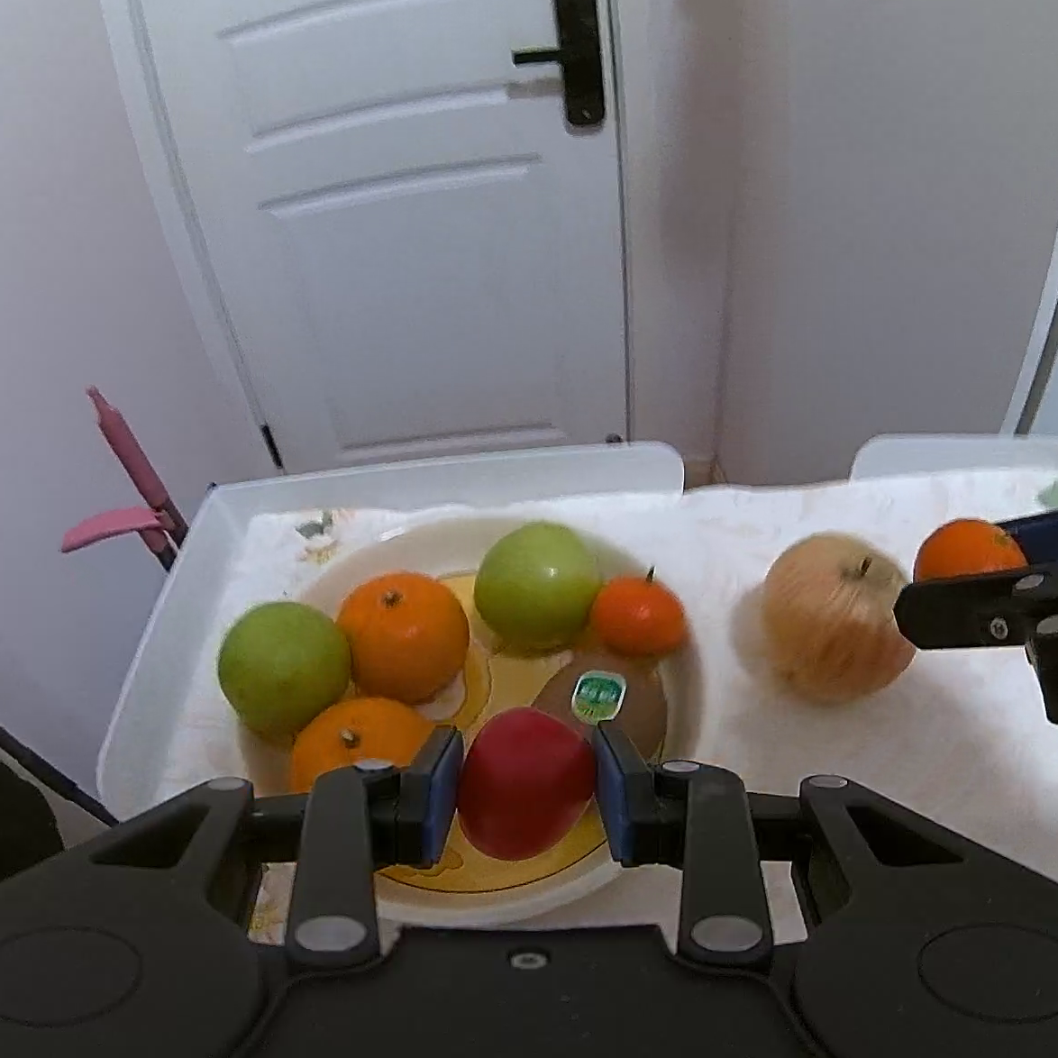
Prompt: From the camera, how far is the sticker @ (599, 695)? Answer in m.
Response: About 0.242 m.

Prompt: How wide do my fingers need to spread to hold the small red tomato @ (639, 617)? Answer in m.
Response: About 0.037 m.

